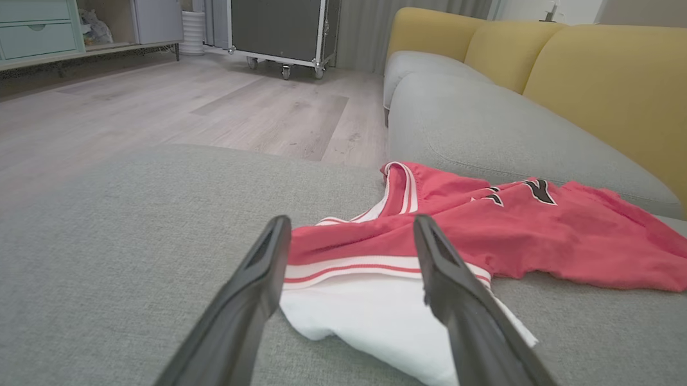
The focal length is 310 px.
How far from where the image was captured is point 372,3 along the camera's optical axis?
125.38 inches

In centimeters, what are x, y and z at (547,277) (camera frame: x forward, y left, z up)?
(24.4, -16.4, -6.8)

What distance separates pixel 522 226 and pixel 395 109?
104.3 cm

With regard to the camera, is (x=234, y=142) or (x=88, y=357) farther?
(x=234, y=142)

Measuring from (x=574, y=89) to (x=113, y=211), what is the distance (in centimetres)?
138.4

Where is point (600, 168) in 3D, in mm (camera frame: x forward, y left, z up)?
(609, -516, 49)

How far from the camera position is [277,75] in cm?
259.4

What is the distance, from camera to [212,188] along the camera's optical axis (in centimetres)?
31.8

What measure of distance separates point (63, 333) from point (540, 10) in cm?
274.1

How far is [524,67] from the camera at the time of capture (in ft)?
4.910

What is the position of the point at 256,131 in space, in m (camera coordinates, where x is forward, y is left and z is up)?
(1.478, 0.403, 0.285)

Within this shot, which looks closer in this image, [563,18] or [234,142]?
[234,142]

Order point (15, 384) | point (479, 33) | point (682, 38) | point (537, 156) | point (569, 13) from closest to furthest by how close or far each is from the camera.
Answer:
point (15, 384)
point (537, 156)
point (682, 38)
point (569, 13)
point (479, 33)

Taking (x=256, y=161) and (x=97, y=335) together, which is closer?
(x=97, y=335)

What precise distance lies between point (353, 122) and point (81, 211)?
5.329 feet

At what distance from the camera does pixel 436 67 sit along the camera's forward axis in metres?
1.779

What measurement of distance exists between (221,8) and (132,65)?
4.575 ft

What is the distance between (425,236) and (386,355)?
0.106 meters

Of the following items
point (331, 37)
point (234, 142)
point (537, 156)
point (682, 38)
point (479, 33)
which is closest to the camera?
point (537, 156)

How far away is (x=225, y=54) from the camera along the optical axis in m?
3.138

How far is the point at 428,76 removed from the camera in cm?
133.6

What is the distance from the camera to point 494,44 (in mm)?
1922

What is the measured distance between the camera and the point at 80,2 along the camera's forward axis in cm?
198.0
